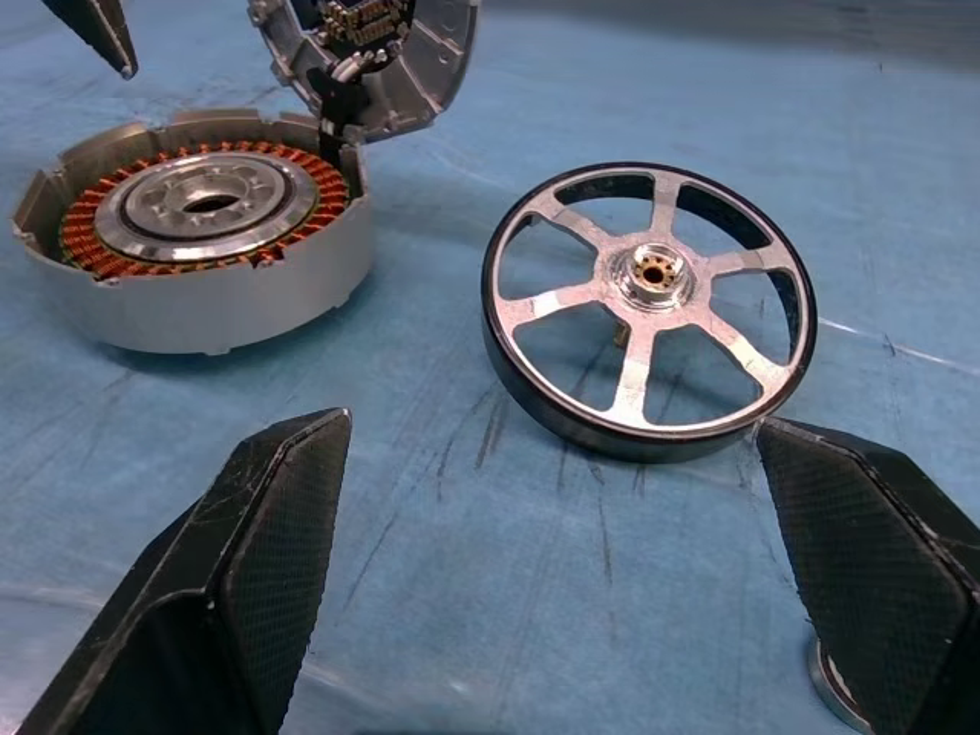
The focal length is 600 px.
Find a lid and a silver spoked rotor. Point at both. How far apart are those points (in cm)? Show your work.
Lid: pixel (417, 84), depth ≈ 17.0 cm
Silver spoked rotor: pixel (651, 279), depth ≈ 15.4 cm
Difference across the image ≈ 8.5 cm
Depth difference = 17.0 - 15.4 = 1.6 cm
Straight-line distance = √(difference across the image² + depth difference²) = √(8.5² + 1.6²) = 8.6 cm
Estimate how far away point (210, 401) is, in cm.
15.8
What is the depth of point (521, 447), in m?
0.150
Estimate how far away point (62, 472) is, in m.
0.142
